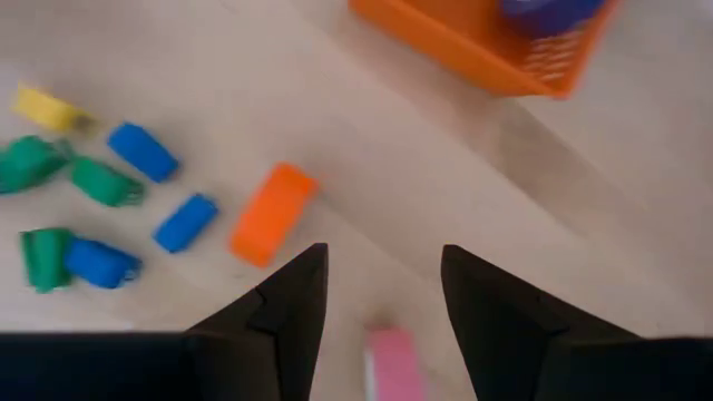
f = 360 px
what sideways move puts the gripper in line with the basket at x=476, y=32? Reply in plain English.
Centering the tool tip on the basket at x=476, y=32 calls for a sideways translation of 7.5 cm to the right.
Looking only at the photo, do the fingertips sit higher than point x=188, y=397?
Yes.
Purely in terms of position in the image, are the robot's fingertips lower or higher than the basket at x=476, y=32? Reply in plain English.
In the image, the robot's fingertips appear lower than the basket at x=476, y=32.
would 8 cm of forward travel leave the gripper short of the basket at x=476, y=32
Yes.
